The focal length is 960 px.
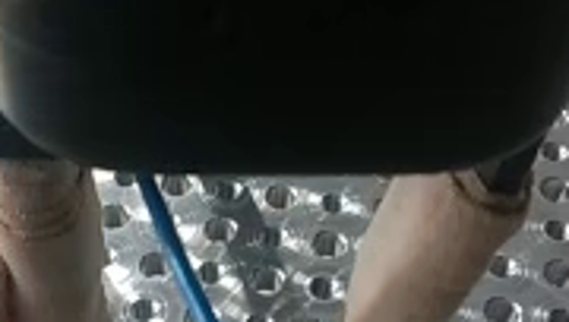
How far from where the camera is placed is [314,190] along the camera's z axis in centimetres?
26.1

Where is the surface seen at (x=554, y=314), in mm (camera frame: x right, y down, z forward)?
(65, 37, 238)

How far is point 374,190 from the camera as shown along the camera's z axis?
26.2 cm

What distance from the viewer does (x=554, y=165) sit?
0.272 metres

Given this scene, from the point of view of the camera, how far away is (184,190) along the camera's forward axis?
0.259 meters

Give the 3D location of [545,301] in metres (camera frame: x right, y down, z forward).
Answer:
(0.063, 0.034, 0.240)

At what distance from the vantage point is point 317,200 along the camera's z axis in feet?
0.848

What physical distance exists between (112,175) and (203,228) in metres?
0.031

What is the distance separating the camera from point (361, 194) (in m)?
0.261

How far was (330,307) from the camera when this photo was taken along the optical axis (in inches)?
9.23

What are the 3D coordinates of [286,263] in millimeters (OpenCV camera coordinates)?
(1, 26, 244)

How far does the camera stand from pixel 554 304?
0.240 meters

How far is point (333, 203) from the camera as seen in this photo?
0.849 ft

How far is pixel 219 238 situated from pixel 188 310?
0.081 ft
